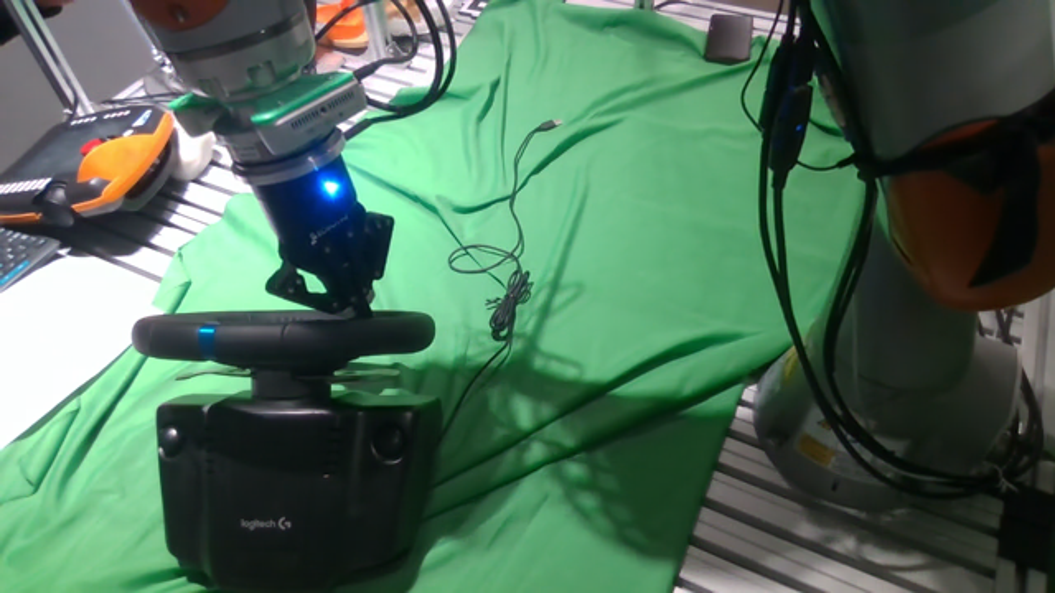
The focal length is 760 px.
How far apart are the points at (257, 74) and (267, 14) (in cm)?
4.1
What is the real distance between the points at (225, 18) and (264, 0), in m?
0.03
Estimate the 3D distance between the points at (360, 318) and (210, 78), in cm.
24.2
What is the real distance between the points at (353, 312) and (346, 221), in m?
0.08
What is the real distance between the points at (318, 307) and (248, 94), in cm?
18.3
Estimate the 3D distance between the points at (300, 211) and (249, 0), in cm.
15.8
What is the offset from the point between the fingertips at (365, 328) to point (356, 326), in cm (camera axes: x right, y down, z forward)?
-0.4, -0.2, -1.7
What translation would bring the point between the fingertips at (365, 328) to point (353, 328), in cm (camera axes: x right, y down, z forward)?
-0.6, -0.1, -2.0
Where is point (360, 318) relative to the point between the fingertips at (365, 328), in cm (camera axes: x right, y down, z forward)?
0.0, -1.0, -2.2
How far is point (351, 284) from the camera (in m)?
0.68
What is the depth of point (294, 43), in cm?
52.6
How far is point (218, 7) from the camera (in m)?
0.48
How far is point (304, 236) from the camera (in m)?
0.61
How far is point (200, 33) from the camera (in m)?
0.49
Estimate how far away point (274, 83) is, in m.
0.53
